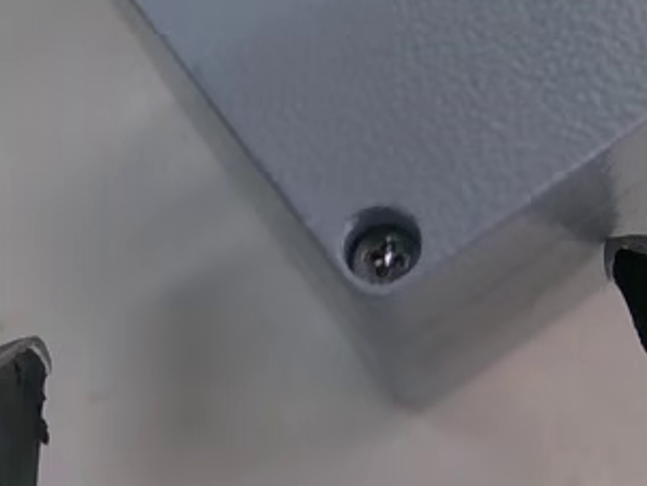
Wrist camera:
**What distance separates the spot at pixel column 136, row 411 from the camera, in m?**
0.127 meters.

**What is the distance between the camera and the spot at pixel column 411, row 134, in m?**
0.079 meters.

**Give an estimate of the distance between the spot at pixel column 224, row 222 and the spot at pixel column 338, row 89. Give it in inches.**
2.4 inches.

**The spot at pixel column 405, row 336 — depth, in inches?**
3.5 inches.

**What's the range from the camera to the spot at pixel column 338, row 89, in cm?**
8.2 centimeters.

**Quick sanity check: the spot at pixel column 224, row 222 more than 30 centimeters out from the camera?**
Nope.

